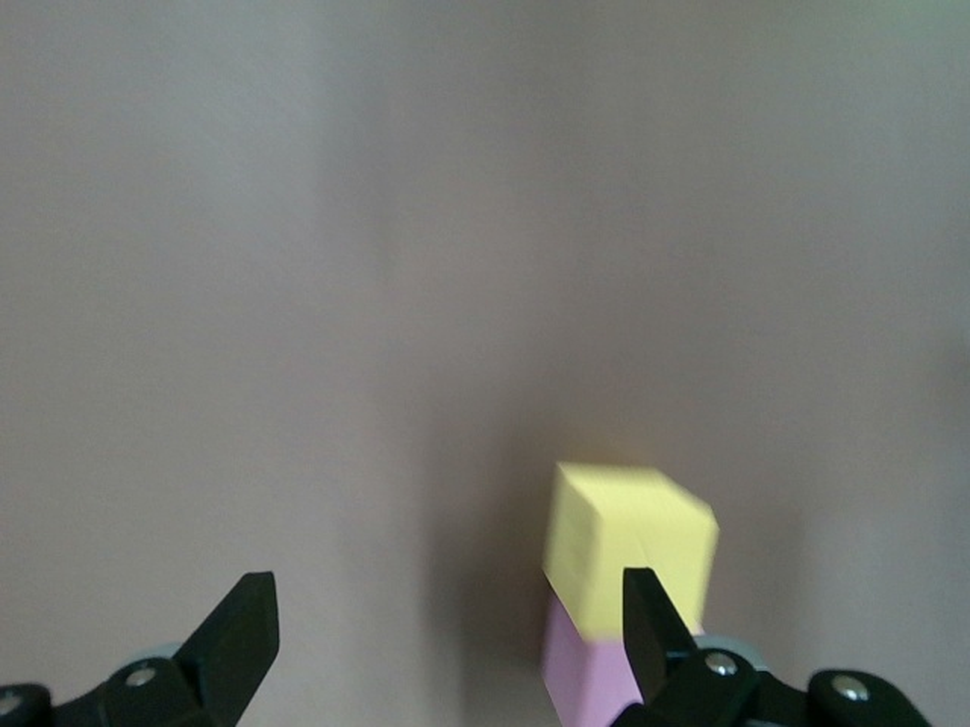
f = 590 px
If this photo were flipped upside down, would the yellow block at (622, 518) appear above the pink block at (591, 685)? no
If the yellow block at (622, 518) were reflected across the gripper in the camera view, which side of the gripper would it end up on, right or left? left
